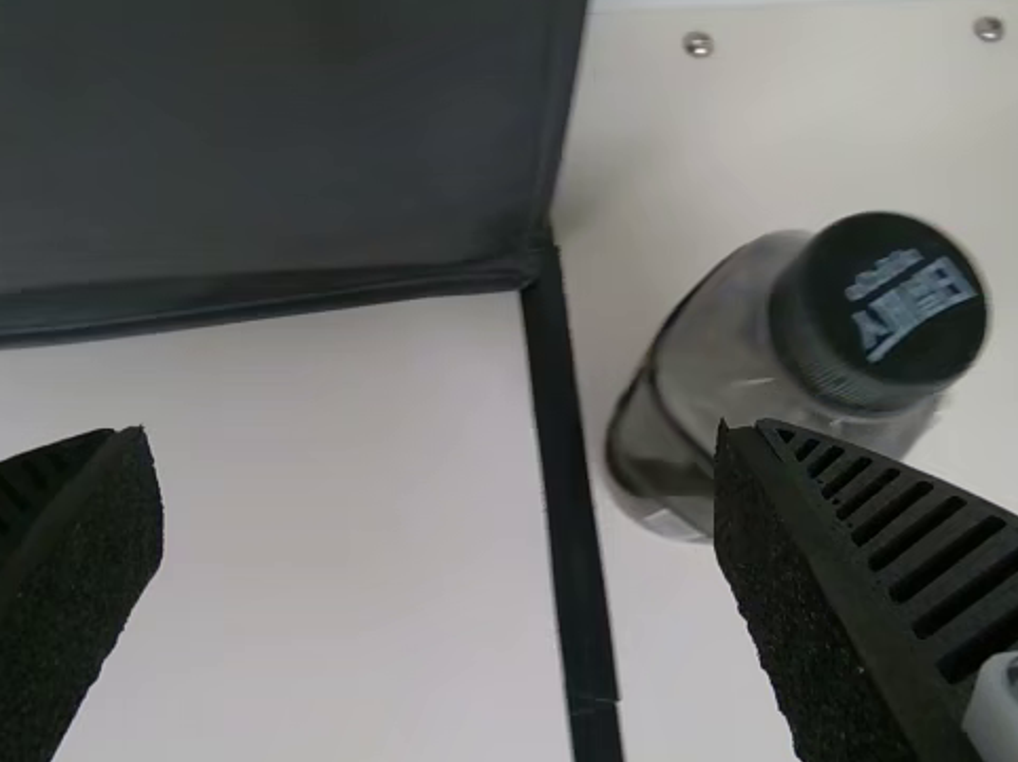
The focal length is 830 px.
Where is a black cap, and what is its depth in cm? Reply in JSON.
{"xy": [881, 305], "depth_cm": 16.1}
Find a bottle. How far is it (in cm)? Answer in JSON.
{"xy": [839, 332], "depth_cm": 16.0}
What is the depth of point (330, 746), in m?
0.286
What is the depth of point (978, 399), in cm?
33.4
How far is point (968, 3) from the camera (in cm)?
39.0
